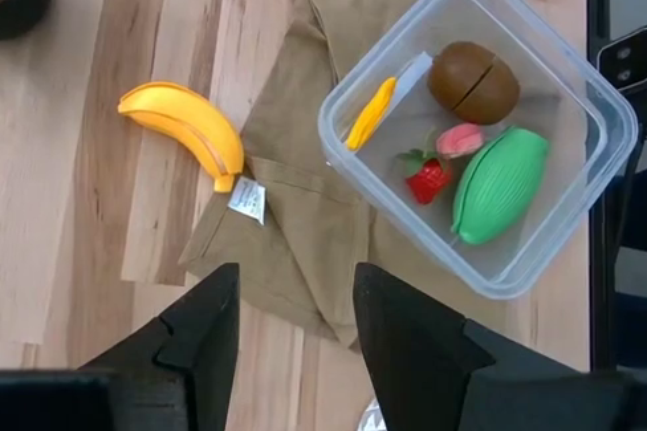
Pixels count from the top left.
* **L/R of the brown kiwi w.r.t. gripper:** right
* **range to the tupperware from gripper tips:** 28.0 centimeters
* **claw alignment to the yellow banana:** 6.0 centimeters to the left / 1.0 centimeters up
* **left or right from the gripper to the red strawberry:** right
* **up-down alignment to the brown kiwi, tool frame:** 3.9 centimeters up
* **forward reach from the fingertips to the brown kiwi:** 21.7 centimeters
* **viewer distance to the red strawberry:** 30.6 centimeters
